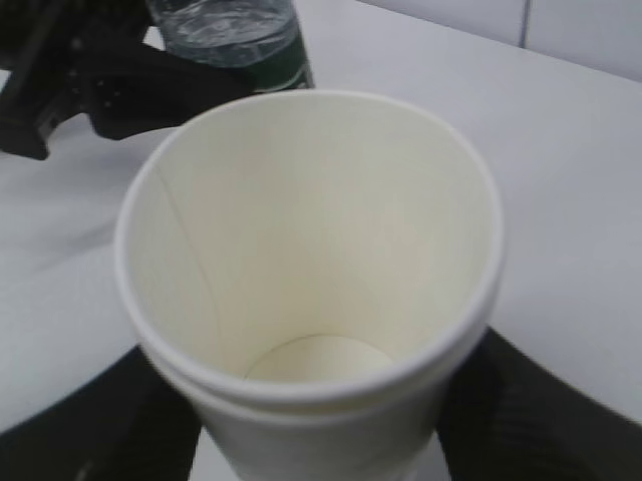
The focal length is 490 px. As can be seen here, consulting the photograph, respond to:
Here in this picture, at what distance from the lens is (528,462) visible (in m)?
0.07

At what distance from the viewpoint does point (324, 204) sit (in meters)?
0.13

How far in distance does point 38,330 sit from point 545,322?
0.760 ft

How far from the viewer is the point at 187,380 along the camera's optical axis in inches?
2.89

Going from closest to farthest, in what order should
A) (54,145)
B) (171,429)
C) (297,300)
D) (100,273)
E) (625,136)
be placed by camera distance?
(171,429), (297,300), (100,273), (625,136), (54,145)

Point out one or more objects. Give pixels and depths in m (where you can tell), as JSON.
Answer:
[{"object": "bottle", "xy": [236, 36]}, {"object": "cup", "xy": [311, 281], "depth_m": 0.146}]

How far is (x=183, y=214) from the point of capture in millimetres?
107

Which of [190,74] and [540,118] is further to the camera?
[540,118]

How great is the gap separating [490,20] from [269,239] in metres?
0.45

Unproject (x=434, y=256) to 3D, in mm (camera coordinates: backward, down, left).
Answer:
(-114, 8, -26)

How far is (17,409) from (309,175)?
173 millimetres

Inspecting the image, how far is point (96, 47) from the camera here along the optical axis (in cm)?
21.7

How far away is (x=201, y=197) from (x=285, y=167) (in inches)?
0.86

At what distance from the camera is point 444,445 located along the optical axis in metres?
0.10

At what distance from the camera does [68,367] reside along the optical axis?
220mm

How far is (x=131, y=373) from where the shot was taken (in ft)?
0.27

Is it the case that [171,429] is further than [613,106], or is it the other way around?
[613,106]

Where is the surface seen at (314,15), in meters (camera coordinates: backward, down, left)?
(-0.654, -0.274, 0.012)
